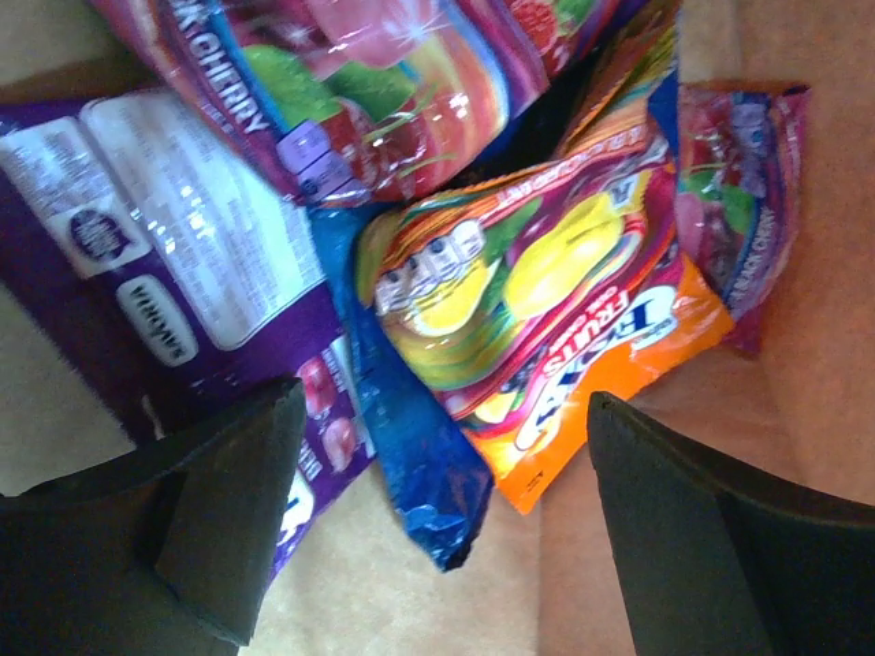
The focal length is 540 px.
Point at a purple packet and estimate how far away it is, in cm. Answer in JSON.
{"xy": [168, 272], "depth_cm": 11.6}
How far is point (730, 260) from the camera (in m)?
0.24
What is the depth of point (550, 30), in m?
0.15
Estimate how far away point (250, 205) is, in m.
0.13
